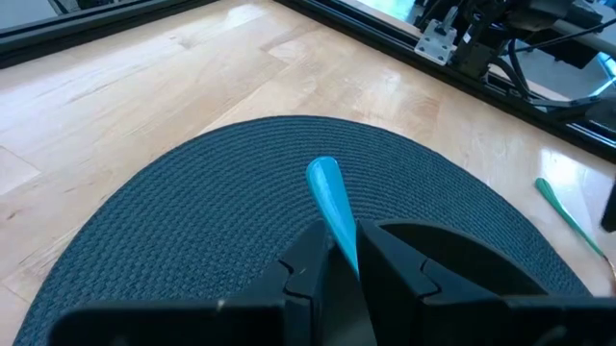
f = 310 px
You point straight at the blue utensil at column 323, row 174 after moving 0.5 centimetres to the left and 1.3 centimetres up.
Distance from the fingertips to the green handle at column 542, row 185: 34.2 centimetres.
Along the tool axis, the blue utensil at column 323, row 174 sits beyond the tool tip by 2.2 centimetres.
